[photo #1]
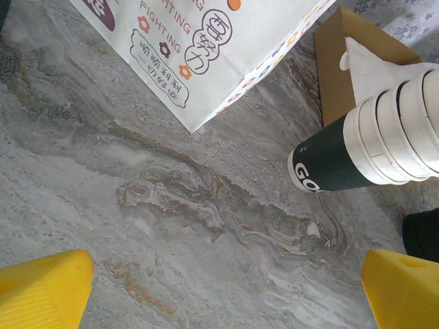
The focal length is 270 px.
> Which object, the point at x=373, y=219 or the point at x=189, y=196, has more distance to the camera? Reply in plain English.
The more distant is the point at x=373, y=219.
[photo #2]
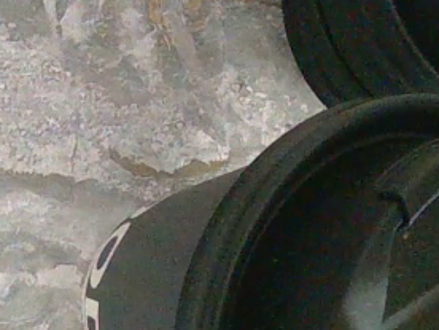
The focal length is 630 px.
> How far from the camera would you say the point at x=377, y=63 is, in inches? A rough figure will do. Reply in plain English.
8 inches, roughly.
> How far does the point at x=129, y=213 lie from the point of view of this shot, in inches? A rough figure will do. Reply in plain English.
Around 8 inches.
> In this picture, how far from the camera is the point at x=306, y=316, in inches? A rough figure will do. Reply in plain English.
3 inches from the camera.
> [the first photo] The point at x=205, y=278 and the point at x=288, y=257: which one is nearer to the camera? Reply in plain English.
The point at x=205, y=278 is in front.
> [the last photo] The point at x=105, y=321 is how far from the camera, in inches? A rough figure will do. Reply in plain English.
That's 6 inches.
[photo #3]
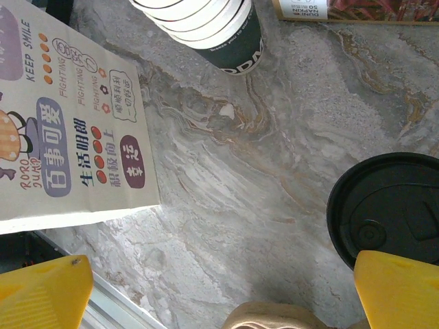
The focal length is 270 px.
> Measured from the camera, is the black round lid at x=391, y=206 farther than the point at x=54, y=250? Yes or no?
No.
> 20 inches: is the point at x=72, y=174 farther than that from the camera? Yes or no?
No.
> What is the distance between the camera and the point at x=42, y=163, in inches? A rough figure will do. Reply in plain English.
The camera is 9 inches from the point at x=42, y=163.
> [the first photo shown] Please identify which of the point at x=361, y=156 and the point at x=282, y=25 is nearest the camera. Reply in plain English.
Closer: the point at x=282, y=25
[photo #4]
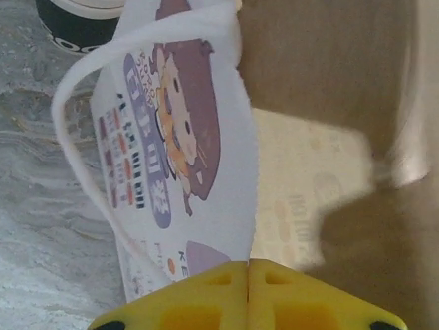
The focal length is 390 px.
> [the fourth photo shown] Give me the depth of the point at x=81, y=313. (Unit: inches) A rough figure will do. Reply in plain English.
Approximately 13 inches.
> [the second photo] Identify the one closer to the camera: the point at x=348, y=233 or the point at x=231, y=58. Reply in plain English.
The point at x=348, y=233.
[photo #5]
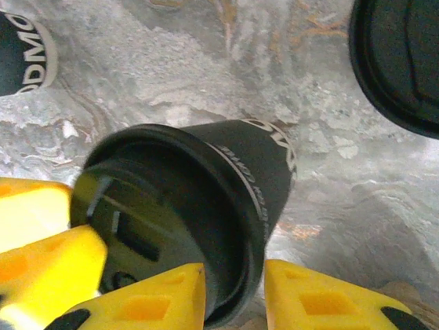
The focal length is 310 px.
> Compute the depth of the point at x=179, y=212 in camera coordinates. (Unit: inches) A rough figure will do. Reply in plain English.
The depth is 4 inches.
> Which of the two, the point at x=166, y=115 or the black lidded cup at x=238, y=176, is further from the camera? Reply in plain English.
Farther: the point at x=166, y=115
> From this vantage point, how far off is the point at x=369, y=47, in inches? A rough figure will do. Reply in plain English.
Estimated at 4 inches.
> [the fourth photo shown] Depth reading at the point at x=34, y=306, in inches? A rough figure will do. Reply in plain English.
Depth: 12 inches.
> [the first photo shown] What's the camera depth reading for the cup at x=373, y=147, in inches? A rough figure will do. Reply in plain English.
It's roughly 9 inches from the lens.
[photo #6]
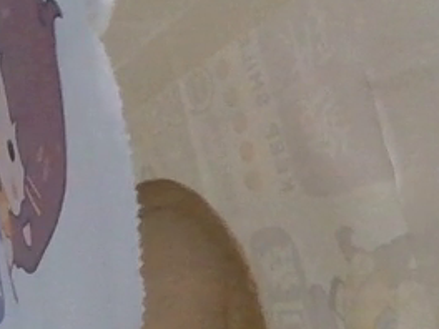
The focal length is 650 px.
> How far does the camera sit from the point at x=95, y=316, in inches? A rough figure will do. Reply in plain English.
Its depth is about 4 inches.
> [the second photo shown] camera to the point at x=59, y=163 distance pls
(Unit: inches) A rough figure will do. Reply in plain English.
That's 7 inches.
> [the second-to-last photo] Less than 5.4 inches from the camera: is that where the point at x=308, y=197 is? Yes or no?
No.
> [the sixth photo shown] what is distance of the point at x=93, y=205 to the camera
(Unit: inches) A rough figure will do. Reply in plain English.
It's 4 inches away.
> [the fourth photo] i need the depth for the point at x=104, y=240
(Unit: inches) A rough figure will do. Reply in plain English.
Somewhere near 13 inches.
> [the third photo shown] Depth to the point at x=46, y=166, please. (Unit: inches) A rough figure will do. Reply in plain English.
9 inches.
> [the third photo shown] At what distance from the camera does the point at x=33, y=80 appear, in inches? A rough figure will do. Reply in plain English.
Around 10 inches.
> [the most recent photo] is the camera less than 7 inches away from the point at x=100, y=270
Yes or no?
Yes.
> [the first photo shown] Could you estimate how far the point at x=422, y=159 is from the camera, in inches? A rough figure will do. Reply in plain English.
I'd say 8 inches.
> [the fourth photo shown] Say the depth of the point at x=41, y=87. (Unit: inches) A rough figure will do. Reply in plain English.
Roughly 13 inches.
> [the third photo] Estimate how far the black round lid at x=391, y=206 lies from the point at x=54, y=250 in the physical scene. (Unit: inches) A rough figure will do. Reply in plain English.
Around 19 inches, point to point.
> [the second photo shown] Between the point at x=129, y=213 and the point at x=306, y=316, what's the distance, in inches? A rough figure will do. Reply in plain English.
roughly 5 inches
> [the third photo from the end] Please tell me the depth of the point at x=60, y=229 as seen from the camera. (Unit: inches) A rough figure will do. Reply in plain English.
Close to 13 inches.
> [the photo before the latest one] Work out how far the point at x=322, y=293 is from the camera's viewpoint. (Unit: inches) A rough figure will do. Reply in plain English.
About 3 inches from the camera.
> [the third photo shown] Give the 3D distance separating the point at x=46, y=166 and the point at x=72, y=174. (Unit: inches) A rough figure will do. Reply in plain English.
About 1 inch apart.
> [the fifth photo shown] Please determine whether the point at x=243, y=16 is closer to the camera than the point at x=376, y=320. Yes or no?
No.
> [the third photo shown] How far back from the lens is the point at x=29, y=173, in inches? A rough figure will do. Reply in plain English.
The point at x=29, y=173 sits about 9 inches away.
